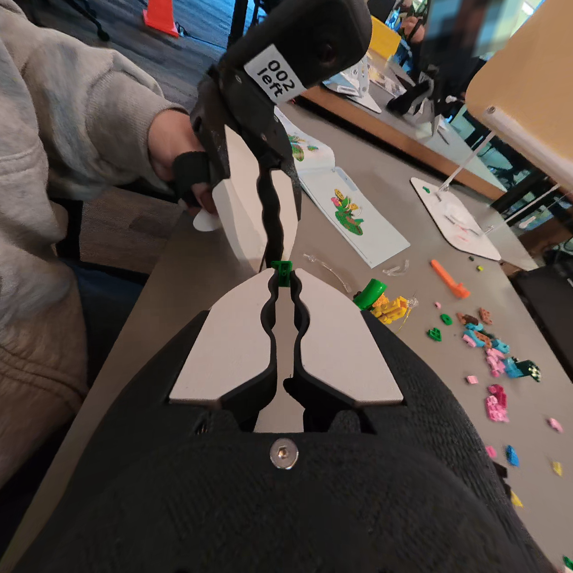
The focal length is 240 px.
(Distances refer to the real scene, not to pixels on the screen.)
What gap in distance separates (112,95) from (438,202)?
1.931 ft

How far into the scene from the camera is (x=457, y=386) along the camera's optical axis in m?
0.264

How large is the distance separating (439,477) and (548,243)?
3.167 m

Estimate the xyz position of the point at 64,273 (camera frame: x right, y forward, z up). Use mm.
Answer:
(-194, 211, 11)

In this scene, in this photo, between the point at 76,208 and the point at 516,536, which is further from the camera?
the point at 76,208

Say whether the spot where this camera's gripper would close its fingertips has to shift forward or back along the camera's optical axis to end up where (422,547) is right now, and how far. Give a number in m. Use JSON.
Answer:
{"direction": "back", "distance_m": 0.106}

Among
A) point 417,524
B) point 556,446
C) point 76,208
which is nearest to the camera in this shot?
point 417,524

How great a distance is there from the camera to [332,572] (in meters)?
0.036

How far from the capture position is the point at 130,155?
21.1 cm

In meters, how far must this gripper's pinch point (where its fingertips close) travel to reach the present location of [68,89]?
0.230

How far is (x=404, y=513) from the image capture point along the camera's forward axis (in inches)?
1.65

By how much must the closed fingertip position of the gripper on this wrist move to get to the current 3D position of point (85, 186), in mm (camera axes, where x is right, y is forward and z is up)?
(-212, 109, 97)

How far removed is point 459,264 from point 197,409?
0.497 metres

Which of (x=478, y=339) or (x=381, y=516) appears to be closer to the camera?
(x=381, y=516)

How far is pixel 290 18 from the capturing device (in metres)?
0.139

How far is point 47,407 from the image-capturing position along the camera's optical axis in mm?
175

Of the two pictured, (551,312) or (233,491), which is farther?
(551,312)

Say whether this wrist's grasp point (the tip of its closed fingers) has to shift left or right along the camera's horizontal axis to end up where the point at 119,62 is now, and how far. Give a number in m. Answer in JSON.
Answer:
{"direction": "left", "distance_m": 0.136}

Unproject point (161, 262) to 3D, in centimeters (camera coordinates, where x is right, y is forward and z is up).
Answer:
(-10.8, 20.7, 2.1)

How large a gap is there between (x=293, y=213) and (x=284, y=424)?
0.510ft

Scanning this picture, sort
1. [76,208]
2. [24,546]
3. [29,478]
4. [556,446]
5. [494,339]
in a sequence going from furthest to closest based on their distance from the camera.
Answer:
[76,208] > [494,339] > [556,446] > [29,478] > [24,546]

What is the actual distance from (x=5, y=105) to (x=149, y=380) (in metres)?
0.201

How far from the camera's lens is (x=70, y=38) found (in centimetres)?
18.9

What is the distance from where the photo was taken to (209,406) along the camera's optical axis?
0.207 feet

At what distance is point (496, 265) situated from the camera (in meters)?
0.488

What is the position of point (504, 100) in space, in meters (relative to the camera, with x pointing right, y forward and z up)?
(0.382, 0.421, 0.326)

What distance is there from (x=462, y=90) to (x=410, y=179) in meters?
0.397
